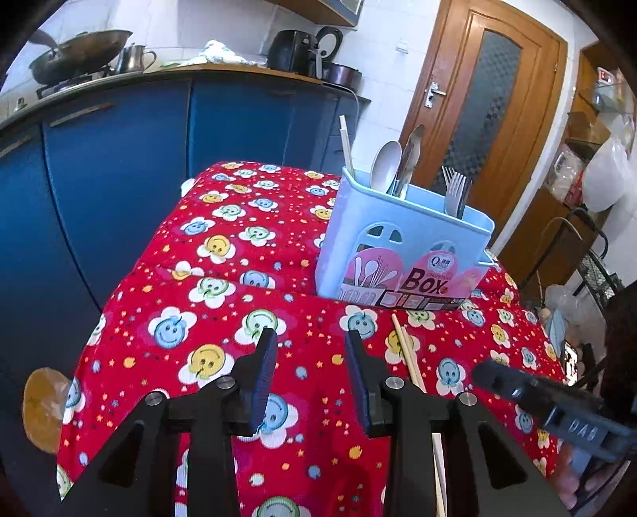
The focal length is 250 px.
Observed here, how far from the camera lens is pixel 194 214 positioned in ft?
0.906

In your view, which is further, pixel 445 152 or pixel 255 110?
pixel 445 152

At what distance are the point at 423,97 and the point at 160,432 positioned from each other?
1.661m

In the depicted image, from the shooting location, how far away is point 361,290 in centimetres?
22.6

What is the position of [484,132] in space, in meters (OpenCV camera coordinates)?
(1.013, -0.829, 1.009)

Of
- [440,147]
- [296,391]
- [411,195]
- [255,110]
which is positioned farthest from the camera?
[440,147]

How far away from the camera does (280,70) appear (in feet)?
2.896

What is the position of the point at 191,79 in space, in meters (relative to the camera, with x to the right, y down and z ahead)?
(-0.297, -0.471, 0.405)

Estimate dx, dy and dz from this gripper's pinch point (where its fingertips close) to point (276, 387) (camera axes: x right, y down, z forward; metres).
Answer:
(-0.025, 0.045, 0.027)

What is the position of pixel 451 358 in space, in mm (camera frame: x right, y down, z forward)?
(133, 83, 199)

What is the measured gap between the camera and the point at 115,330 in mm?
147

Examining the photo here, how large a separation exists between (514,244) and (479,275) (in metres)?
1.366

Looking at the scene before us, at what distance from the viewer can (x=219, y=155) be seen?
652 millimetres

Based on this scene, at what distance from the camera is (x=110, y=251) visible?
1.557ft

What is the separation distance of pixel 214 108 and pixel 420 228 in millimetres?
646

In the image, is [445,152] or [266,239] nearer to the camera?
[266,239]

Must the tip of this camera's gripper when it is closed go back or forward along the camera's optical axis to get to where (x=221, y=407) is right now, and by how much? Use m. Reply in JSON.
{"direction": "back", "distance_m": 0.064}

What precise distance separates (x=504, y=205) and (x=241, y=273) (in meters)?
1.630

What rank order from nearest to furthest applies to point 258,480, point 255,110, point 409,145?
point 258,480 < point 409,145 < point 255,110

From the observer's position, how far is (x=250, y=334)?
0.605 feet

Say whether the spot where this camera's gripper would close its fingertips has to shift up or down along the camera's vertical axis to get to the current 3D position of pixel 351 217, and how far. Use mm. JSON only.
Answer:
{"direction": "up", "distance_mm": 77}

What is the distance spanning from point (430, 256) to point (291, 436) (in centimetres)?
18.3

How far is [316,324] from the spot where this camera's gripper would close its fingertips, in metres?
0.075

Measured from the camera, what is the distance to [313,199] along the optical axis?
375 millimetres

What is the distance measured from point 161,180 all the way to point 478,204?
1.641m

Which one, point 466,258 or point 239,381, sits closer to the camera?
point 239,381

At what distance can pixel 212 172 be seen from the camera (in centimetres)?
38.2
